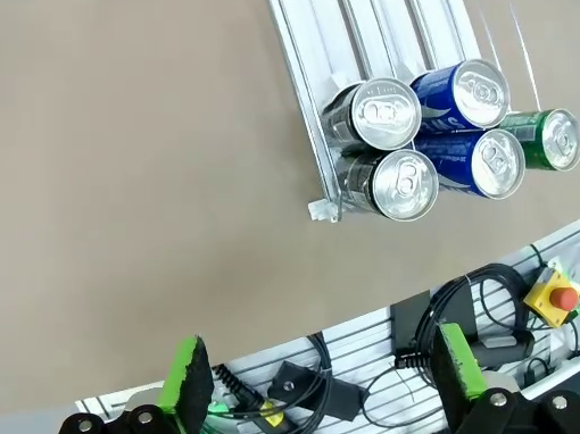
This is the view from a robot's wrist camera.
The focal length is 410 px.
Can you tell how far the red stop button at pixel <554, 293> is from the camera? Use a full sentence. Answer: The range from the camera to the red stop button at pixel <554, 293> is 559 millimeters.
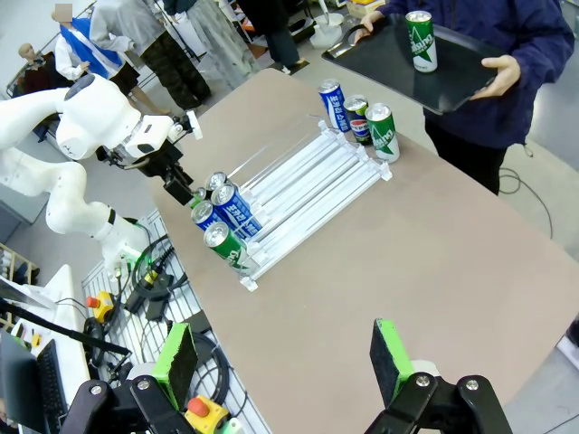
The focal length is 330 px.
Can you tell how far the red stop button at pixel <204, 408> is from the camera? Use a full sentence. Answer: The range from the camera to the red stop button at pixel <204, 408> is 612 millimeters.
